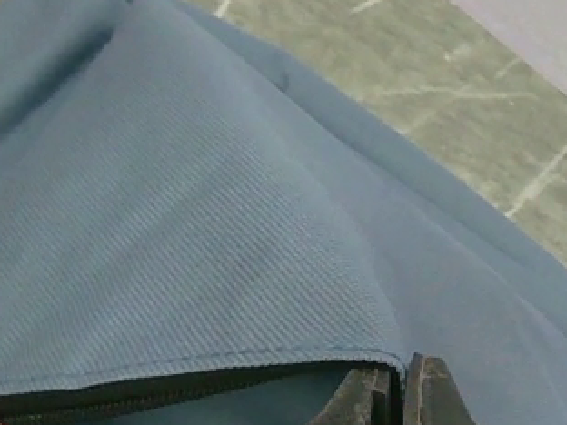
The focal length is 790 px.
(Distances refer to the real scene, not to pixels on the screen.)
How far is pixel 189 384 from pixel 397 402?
54 mm

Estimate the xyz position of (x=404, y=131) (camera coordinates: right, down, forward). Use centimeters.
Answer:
(6.9, -4.6, 44.9)

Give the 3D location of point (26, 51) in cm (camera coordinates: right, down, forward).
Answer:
(-7.2, -4.6, 24.9)

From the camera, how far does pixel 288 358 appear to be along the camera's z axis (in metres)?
0.147

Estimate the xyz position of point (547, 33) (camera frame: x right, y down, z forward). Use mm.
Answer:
(169, -116, 494)

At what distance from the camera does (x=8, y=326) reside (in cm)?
18.5

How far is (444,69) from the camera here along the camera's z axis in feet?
1.571

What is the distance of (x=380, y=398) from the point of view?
0.114 meters

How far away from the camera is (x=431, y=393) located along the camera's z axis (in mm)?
114

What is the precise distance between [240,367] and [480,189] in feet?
1.082

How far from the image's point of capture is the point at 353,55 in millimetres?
458

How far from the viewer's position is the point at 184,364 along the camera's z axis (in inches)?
6.16

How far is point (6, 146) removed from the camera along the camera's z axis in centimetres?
23.0

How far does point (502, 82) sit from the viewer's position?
19.36 inches
